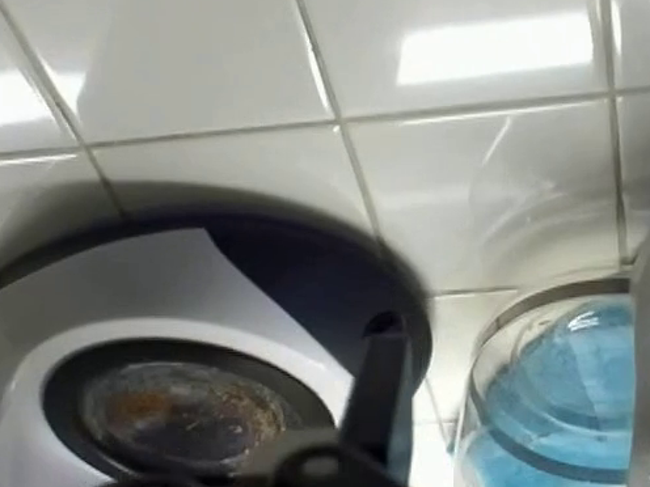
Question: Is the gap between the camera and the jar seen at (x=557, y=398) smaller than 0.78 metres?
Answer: Yes

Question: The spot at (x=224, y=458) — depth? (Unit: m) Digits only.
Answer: 0.498

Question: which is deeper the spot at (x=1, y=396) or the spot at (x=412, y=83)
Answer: spot at (x=1, y=396)

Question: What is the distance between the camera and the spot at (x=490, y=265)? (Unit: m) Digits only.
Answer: 0.449

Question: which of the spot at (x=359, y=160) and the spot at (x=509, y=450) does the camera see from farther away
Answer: spot at (x=509, y=450)

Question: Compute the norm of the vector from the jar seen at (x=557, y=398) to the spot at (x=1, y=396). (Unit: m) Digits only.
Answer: 0.265

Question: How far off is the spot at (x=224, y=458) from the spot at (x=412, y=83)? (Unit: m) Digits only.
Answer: 0.224

